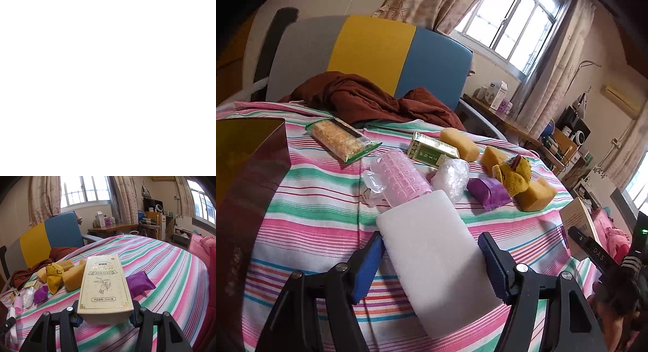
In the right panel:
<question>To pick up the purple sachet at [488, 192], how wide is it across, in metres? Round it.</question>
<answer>Approximately 0.05m.</answer>
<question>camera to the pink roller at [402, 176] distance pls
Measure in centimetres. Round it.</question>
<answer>Estimated at 15cm.</answer>
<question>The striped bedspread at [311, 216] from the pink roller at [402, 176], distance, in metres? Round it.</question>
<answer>Somewhere around 0.09m.</answer>
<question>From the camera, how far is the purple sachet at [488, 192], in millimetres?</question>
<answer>Its depth is about 202mm.</answer>
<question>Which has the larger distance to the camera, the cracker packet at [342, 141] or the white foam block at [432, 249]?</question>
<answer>the cracker packet</answer>
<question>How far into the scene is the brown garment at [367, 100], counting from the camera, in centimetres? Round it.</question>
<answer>The depth is 25cm.</answer>
